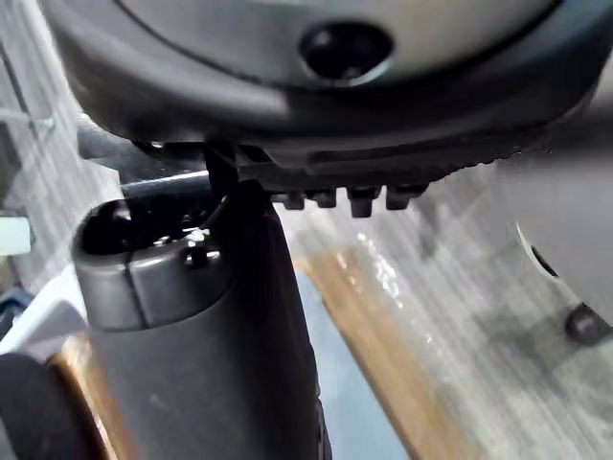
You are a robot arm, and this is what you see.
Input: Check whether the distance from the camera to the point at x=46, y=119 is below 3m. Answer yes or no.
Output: Yes
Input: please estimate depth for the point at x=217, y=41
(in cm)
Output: It's roughly 4.0cm from the lens.
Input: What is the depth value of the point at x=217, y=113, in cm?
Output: About 4.7cm.
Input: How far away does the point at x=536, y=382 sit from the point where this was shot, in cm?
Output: Roughly 60.3cm from the viewpoint.
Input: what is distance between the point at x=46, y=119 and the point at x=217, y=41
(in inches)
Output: Around 58.8in, point to point.
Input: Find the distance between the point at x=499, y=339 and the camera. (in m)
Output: That's 0.616m.
